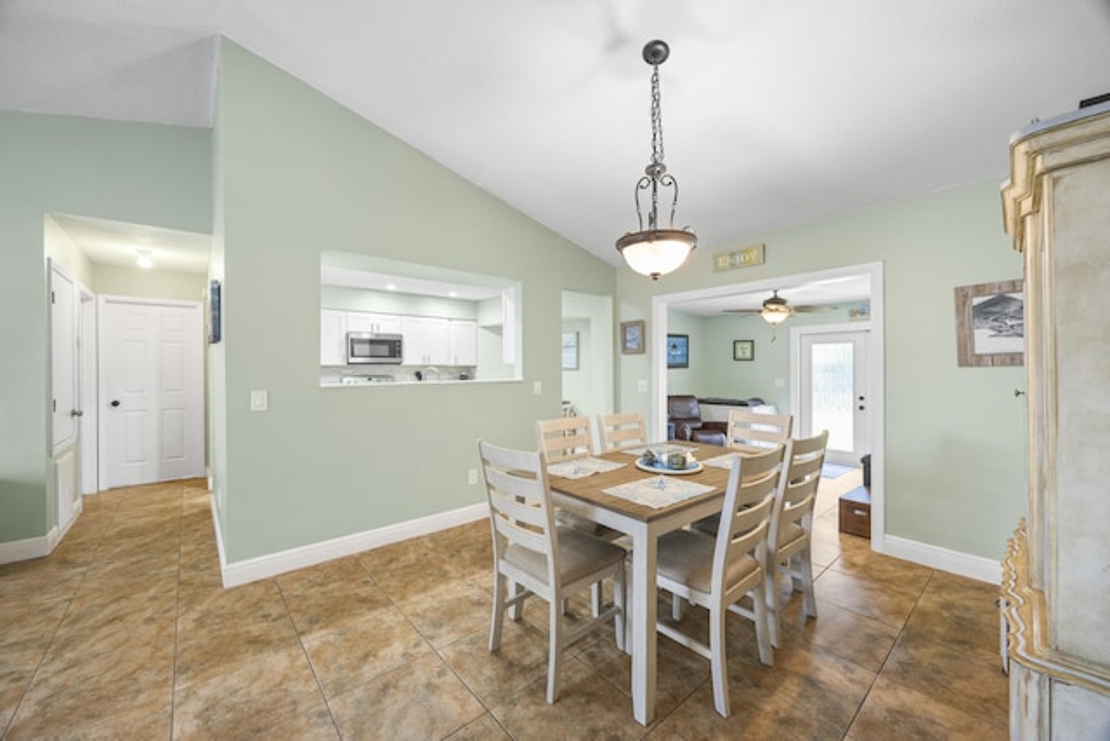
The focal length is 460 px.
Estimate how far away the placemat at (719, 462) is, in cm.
245.7
